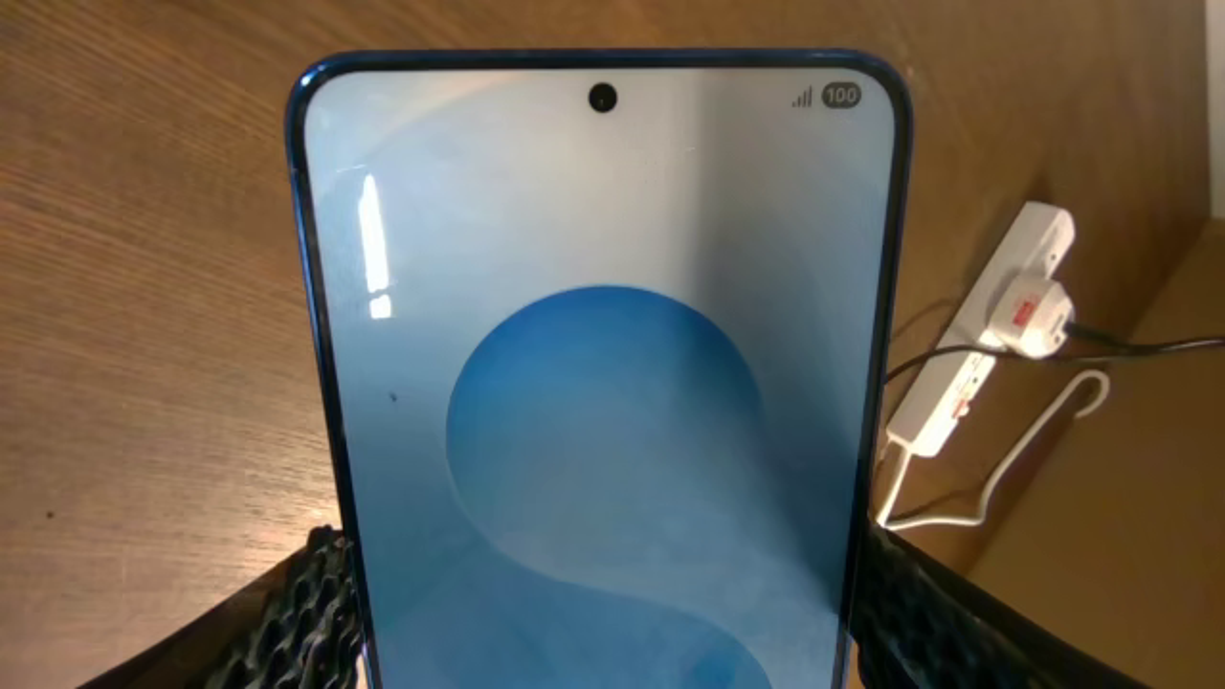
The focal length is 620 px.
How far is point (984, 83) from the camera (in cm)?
36.7
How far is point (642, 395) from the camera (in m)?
0.086
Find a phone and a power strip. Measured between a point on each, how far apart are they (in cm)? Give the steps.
Phone: at (601, 221), depth ~ 8.0 cm
Power strip: at (1036, 245), depth ~ 44.4 cm
Difference in the image plane ~ 31.1 cm
Depth difference = 44.4 - 8.0 = 36.4 cm
Straight-line distance = sqrt(difference in the image plane**2 + depth difference**2) = sqrt(31.1**2 + 36.4**2) = 47.9 cm
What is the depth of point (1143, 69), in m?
0.474
